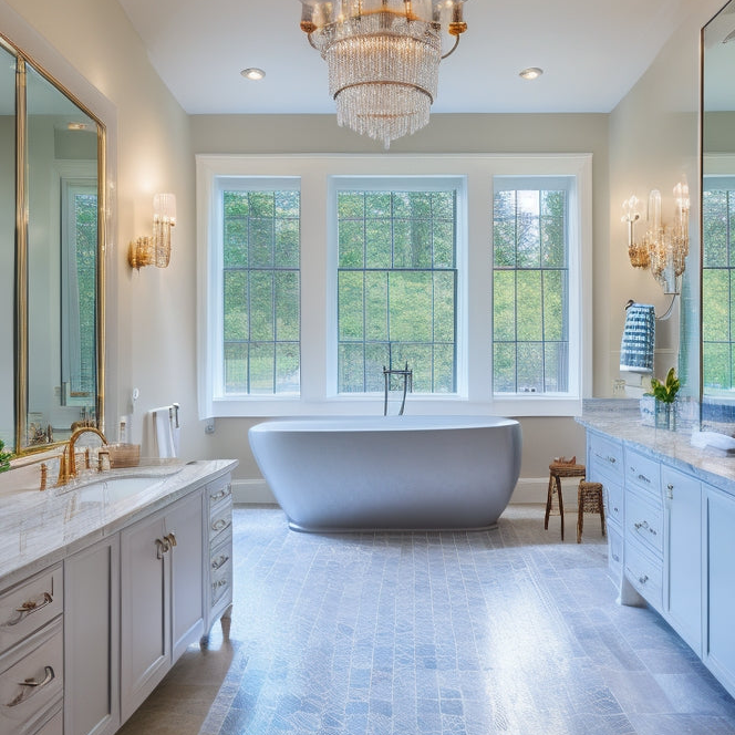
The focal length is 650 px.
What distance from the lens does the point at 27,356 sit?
7.96 ft

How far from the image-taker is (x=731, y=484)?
1.89m

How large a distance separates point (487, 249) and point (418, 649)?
10.5 feet

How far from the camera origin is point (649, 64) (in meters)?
4.03

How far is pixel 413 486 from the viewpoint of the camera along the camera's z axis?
4.02 m

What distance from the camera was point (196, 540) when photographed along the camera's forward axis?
2439mm

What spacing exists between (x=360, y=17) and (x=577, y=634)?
263cm

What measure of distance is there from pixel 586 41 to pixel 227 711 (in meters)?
3.86

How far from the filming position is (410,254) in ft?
16.9

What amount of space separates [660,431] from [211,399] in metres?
3.23

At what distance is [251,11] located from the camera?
3.49 metres

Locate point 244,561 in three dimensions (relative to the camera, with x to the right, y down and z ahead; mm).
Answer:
(-686, 1082, 3674)

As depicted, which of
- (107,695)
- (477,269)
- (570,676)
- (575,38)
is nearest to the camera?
(107,695)

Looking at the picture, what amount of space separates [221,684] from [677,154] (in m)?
3.40

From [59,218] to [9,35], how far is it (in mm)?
673

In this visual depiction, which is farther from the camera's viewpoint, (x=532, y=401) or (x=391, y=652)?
(x=532, y=401)

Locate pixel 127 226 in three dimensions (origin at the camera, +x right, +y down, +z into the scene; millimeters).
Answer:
(-1296, -766, 3566)

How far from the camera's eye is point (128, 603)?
6.20 ft

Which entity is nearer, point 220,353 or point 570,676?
point 570,676

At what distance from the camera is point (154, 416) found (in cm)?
390

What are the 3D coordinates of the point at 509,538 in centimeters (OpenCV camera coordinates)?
(89, 107, 408)

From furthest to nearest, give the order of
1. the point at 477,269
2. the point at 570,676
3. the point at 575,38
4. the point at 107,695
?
the point at 477,269
the point at 575,38
the point at 570,676
the point at 107,695

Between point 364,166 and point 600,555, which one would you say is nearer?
point 600,555
